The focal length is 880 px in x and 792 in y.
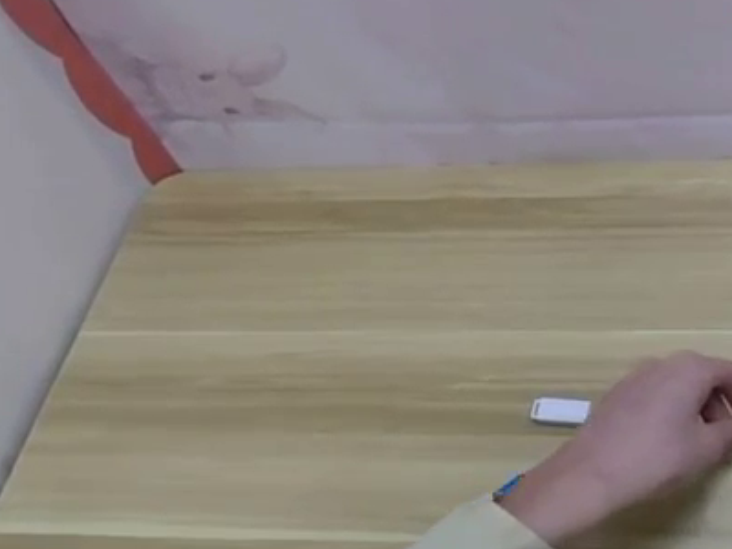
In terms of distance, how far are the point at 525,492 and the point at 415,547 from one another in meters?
0.057

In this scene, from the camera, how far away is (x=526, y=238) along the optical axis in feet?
2.175

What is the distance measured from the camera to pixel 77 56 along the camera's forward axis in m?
0.748

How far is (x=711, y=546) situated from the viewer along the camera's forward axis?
1.502 ft

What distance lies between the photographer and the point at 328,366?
64.4 cm

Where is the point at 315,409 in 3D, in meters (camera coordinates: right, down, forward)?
(-0.034, 0.101, 0.622)

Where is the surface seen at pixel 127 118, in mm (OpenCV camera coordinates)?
(-175, -129, 794)

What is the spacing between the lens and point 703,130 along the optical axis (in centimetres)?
64.5

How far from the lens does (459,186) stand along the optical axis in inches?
28.36

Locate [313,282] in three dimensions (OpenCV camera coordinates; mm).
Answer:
(-36, 8, 701)

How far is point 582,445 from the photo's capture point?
0.402 m

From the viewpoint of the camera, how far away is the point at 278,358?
66.3cm

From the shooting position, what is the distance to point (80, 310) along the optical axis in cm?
74.8
